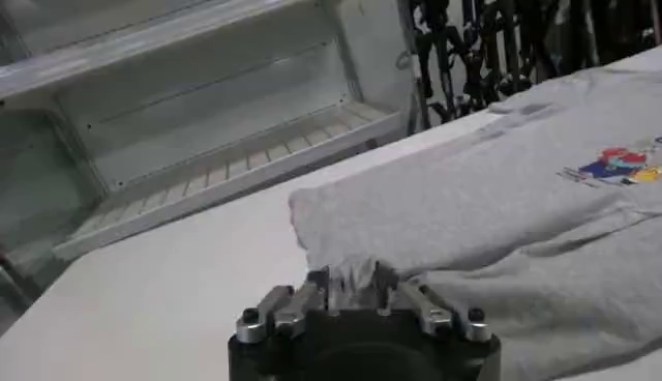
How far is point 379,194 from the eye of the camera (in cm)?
39.7

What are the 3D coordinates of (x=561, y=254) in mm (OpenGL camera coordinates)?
(154, -40, -228)

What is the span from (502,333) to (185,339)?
0.242 metres

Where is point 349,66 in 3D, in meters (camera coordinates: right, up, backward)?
(0.058, 0.433, -1.153)

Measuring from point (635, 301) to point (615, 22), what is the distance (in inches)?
51.45

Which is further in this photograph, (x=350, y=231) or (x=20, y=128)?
(x=20, y=128)

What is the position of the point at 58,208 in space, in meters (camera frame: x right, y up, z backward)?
(-0.732, -0.036, -0.905)

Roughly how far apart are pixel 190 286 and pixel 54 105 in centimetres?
100.8

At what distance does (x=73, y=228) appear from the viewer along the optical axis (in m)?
0.909

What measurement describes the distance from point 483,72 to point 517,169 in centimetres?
87.1

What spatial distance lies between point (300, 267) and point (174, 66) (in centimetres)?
99.3

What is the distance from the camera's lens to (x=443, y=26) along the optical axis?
1001mm

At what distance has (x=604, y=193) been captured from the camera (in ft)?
0.940

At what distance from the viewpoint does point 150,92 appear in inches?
42.20

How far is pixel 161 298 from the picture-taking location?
0.350 m

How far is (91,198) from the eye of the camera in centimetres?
108.2

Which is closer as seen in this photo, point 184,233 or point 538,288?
point 538,288

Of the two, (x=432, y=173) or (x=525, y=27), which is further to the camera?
(x=525, y=27)

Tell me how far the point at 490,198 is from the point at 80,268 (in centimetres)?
53.8

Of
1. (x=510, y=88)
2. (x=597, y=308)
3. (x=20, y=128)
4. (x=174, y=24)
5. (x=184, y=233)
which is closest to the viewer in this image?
(x=597, y=308)

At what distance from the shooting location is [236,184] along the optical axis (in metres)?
0.851

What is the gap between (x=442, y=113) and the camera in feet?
3.671

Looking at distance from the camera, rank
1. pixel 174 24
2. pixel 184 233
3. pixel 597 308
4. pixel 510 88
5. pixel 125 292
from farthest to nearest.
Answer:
pixel 510 88 > pixel 174 24 > pixel 184 233 > pixel 125 292 > pixel 597 308
